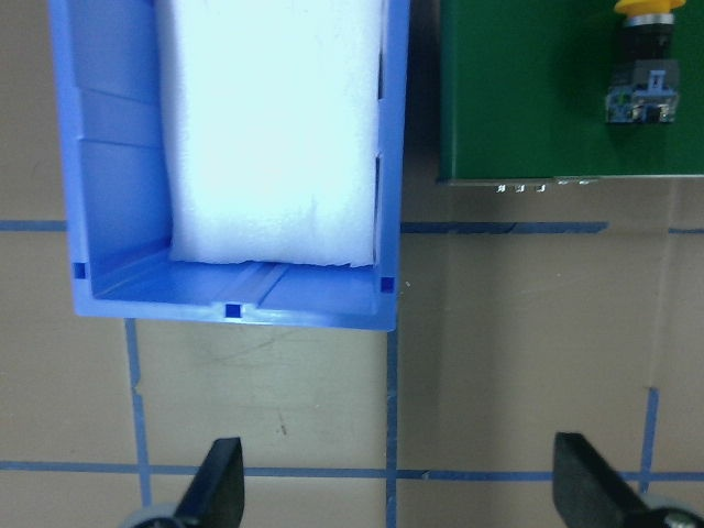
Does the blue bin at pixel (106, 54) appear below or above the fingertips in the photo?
above
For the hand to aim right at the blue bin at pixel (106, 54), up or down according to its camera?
up
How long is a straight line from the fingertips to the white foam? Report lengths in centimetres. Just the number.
30.6
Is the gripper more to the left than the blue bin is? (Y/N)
N
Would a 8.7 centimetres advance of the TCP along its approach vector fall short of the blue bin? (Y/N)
Y
